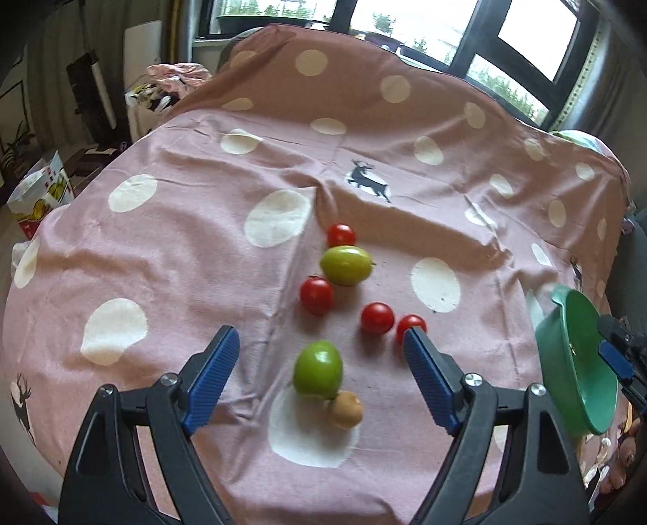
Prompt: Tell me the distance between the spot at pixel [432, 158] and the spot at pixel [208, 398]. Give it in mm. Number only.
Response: 490

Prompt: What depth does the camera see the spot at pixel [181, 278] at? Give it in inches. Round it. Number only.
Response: 8

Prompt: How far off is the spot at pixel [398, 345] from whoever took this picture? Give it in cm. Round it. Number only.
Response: 20

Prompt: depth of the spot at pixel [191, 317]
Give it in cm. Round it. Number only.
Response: 17

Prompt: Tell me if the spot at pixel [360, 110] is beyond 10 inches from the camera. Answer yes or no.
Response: yes

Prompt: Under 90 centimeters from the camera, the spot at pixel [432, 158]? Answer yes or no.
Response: yes

